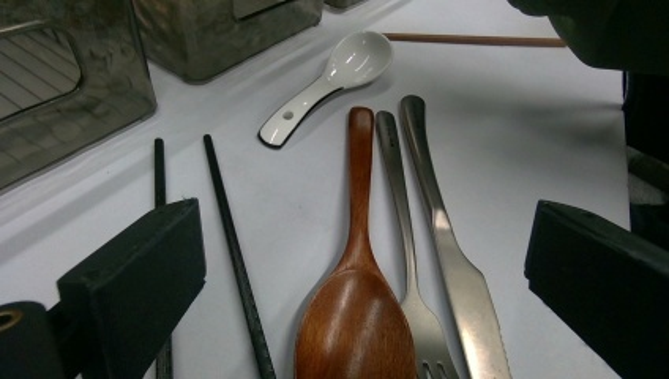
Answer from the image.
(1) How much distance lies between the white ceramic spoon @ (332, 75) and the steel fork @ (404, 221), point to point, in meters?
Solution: roughly 0.117 meters
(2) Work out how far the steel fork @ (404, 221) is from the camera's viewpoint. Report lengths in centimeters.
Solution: Roughly 17.2 centimeters from the viewpoint.
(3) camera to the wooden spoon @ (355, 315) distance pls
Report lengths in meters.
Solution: 0.124 meters.
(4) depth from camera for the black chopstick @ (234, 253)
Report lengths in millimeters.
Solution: That's 146 millimeters.
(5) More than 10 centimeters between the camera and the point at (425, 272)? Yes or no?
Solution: Yes.
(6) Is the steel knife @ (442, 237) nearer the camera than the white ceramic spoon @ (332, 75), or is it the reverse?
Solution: The nearer one is the steel knife.
